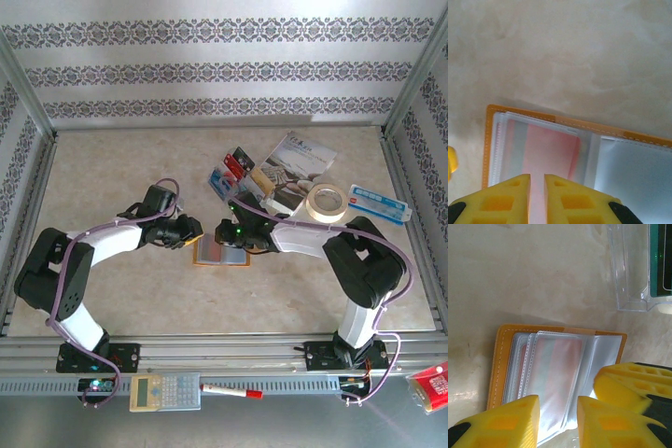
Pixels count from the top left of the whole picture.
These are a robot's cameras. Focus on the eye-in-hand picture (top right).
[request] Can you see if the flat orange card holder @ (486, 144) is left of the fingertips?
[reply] Yes.
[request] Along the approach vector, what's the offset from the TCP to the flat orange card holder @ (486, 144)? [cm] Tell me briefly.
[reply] Approx. 6.7 cm.
